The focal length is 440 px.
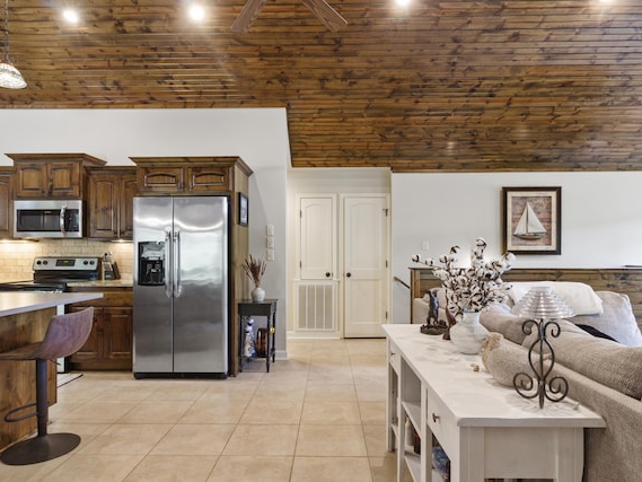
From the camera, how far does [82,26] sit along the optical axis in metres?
4.07

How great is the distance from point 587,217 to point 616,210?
415 mm

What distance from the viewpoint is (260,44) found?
427 centimetres

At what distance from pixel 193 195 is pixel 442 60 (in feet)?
9.37

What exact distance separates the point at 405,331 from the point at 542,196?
4.52 meters

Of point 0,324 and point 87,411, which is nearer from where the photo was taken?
point 0,324

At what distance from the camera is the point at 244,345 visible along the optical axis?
184 inches

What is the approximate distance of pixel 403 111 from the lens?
5.23 m

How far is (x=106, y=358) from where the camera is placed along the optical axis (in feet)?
15.0

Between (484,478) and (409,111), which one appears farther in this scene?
(409,111)

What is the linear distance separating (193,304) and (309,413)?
162cm

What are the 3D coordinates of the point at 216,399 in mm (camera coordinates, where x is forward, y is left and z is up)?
(3774, 902, -1357)

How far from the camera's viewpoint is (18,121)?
5.18m

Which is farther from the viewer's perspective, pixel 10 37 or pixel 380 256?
pixel 380 256

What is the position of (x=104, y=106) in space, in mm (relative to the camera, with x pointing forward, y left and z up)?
(5147, 2552, 1581)

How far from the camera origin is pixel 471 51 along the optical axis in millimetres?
4369

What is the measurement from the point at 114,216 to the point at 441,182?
4.28 m

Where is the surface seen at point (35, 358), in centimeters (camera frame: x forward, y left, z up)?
(264, 173, -71)

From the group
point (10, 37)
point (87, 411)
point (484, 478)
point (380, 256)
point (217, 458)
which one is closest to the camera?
point (484, 478)

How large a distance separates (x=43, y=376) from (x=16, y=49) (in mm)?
3438

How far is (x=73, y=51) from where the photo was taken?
4371 millimetres

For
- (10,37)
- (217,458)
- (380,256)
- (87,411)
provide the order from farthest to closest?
(380,256) > (10,37) > (87,411) > (217,458)

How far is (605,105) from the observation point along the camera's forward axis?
517 cm
